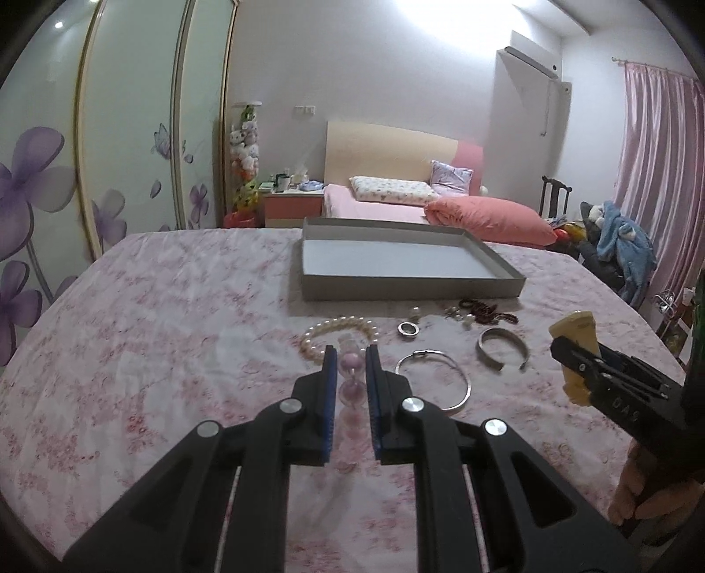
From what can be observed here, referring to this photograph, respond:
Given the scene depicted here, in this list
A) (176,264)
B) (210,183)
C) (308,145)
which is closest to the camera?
(176,264)

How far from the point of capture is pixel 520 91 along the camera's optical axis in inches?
73.80

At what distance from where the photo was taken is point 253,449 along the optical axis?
0.172ft

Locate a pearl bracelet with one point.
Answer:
(339, 324)

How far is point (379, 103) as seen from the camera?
1.913 meters

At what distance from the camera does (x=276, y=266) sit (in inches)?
14.94

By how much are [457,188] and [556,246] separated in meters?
1.060

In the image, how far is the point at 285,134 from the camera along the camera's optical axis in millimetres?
1951

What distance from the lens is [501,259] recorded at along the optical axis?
0.411m

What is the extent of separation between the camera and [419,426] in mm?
64

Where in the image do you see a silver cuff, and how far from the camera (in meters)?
(487,359), 0.251 meters

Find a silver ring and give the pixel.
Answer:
(409,329)

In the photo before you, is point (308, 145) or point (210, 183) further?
point (308, 145)

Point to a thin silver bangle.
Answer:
(425, 353)

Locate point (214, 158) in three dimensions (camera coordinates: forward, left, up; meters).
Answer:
(1.766, 1.087, 1.019)

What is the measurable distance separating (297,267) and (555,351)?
0.331 meters

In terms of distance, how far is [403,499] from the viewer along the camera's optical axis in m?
0.135

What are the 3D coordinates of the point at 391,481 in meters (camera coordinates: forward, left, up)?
(0.146, -0.027, -0.130)

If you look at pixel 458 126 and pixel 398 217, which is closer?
pixel 398 217

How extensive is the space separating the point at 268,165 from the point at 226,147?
0.408 metres

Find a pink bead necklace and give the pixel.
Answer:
(351, 388)

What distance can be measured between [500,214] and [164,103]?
1889 mm

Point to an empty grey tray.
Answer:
(414, 291)
